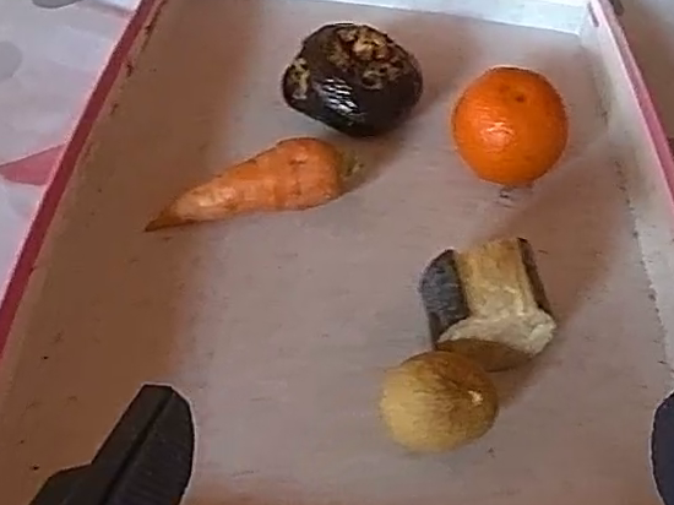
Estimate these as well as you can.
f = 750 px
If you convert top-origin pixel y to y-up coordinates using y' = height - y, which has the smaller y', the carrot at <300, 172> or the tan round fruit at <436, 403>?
the tan round fruit
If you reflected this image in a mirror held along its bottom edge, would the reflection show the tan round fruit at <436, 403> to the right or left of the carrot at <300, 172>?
right
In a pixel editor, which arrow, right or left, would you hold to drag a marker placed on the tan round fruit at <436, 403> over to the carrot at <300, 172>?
left
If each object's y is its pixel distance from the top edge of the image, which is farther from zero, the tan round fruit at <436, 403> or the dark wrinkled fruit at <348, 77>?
the tan round fruit
